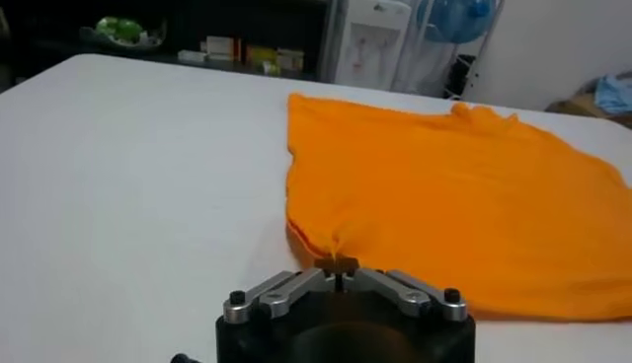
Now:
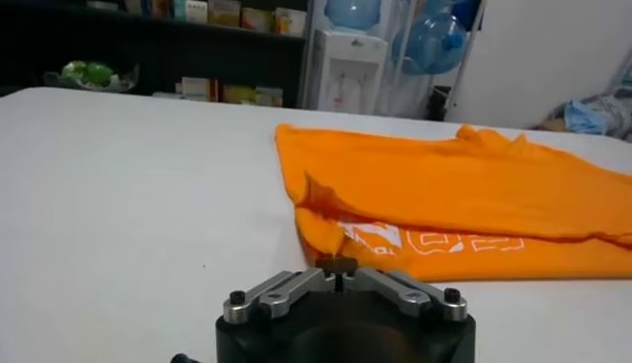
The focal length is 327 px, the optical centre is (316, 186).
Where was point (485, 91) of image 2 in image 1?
[512, 61]
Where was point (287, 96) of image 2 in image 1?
[308, 58]
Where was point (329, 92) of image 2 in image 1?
[348, 57]
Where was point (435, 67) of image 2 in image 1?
[460, 35]
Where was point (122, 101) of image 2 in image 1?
[154, 69]
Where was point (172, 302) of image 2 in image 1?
[192, 230]
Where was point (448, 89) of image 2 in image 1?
[472, 58]
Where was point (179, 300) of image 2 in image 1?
[197, 229]
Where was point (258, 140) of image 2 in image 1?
[267, 110]
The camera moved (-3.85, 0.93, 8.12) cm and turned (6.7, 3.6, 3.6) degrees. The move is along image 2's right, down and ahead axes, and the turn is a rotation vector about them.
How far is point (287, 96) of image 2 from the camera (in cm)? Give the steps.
In image 1: (308, 58)
Lens distortion: small
With the camera's turn undone = (308, 58) rotated by (-6.7, -3.6, -3.6) degrees = (281, 101)
Parallax in x = 281 - 287 = -6 px, too small to triangulate
Depth ≈ 183.4 cm
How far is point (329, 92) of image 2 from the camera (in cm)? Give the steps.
In image 1: (348, 57)
Lens distortion: small
With the camera's turn undone = (348, 57) rotated by (-6.7, -3.6, -3.6) degrees = (320, 99)
Parallax in x = 320 - 329 = -9 px, too small to triangulate
Depth ≈ 153.6 cm
